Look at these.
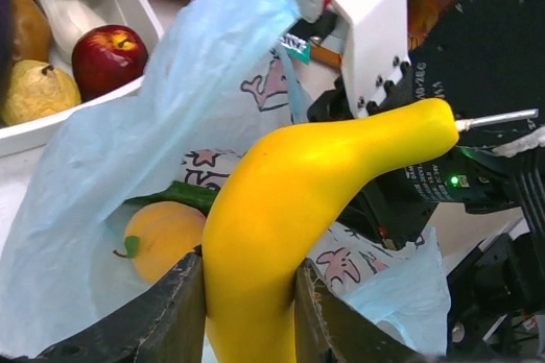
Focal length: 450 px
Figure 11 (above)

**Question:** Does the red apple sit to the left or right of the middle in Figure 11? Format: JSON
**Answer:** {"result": "left"}

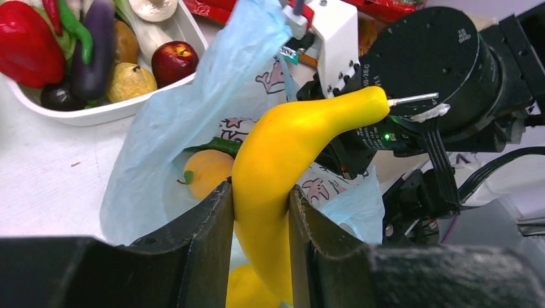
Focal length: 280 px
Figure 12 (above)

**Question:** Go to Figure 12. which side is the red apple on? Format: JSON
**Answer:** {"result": "left"}

